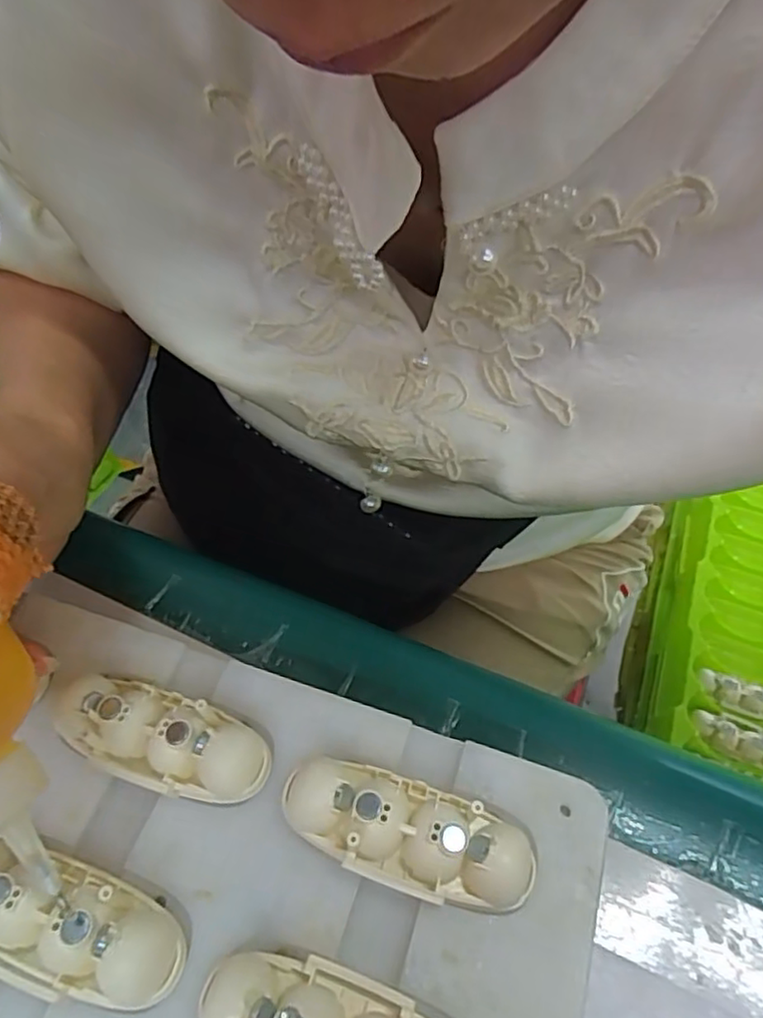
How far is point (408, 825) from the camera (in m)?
0.15
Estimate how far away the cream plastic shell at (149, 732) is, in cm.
17.6
